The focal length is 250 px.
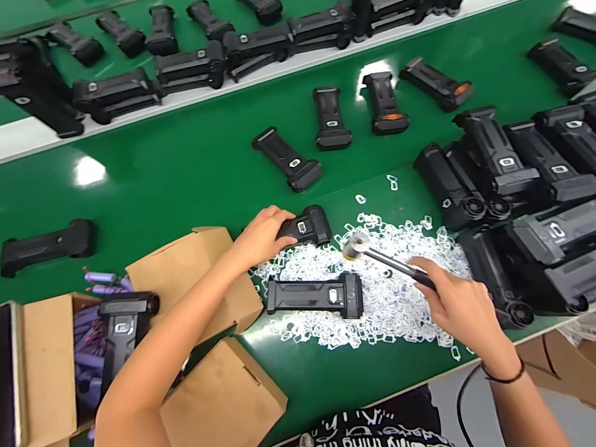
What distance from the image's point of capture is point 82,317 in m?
0.395

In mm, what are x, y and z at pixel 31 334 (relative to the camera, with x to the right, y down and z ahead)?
(-331, 138, 313)

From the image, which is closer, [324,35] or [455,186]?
[455,186]

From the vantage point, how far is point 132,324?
36.4 centimetres

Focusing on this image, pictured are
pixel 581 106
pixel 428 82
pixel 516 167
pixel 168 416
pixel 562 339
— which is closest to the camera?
pixel 168 416

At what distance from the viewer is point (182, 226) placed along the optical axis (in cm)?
85.2

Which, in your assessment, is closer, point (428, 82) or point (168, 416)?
point (168, 416)

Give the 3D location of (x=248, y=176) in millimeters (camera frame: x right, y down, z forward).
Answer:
(-175, -165, 887)

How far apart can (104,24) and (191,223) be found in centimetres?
59.8

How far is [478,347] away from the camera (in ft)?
0.998

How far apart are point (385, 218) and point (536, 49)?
58.0 centimetres

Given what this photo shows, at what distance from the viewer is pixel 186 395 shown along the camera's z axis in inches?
13.95

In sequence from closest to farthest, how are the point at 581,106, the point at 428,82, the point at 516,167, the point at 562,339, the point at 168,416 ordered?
the point at 168,416 → the point at 516,167 → the point at 581,106 → the point at 428,82 → the point at 562,339

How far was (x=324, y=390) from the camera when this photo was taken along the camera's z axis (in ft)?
1.291

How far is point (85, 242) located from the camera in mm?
485

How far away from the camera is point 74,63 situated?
2.343 feet

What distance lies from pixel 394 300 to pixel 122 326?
0.420 m

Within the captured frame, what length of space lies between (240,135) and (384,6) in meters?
0.504

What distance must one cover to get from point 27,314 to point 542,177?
29.34 inches

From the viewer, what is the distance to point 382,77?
582mm

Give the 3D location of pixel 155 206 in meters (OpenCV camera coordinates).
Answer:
(-0.447, -0.053, 0.793)

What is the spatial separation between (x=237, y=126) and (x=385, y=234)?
1.912ft
